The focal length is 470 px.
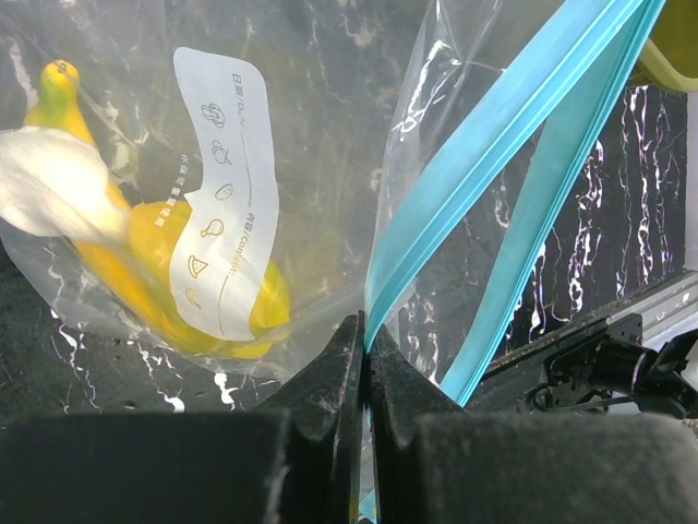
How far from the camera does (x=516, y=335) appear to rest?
490mm

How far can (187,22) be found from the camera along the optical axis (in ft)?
0.96

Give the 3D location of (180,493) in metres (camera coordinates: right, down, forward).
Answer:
(-0.011, 0.015, 0.031)

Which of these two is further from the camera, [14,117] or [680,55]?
[680,55]

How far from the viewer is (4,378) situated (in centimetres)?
26.9

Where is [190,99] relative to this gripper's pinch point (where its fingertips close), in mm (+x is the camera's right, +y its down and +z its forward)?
(-102, -120, 145)

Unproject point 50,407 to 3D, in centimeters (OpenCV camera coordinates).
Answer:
(-17.4, 8.5, 28.1)

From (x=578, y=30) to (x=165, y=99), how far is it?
0.845ft

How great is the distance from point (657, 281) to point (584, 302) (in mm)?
177

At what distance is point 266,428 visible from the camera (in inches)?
1.39

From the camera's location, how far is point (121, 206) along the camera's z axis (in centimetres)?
25.0

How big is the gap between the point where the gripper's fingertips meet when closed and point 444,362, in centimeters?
31.2

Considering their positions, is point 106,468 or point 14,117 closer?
point 106,468

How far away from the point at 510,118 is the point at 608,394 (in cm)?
56.3

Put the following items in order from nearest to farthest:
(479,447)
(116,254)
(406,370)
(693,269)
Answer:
1. (479,447)
2. (406,370)
3. (116,254)
4. (693,269)

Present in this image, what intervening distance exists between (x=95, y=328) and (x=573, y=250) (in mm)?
475

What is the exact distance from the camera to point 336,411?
0.252 ft

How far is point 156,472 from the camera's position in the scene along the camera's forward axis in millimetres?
32

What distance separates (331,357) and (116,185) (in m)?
0.23

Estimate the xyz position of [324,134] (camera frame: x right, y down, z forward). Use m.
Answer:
(-0.018, -0.094, 0.350)

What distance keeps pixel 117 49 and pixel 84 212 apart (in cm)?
10.4

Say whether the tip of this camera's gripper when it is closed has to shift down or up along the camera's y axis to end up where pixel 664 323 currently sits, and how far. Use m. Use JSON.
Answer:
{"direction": "down", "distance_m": 0.070}

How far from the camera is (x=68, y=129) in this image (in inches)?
10.19

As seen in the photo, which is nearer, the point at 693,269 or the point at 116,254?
the point at 116,254

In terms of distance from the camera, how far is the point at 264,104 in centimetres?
32.3

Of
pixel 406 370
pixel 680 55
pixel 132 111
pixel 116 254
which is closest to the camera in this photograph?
pixel 406 370

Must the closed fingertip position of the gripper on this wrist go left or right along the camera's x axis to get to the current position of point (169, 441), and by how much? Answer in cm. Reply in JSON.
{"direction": "left", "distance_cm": 1.8}
